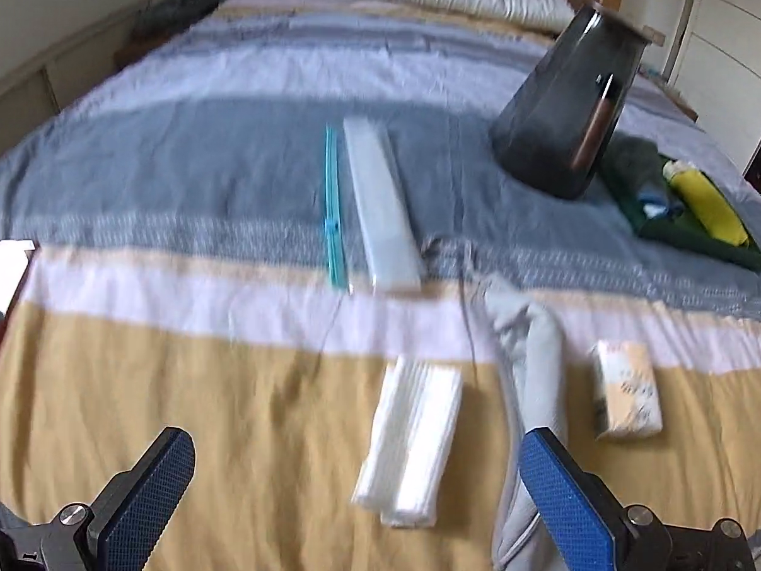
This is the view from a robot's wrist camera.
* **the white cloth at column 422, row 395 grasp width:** 46 mm.
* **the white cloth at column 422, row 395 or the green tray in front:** The white cloth.
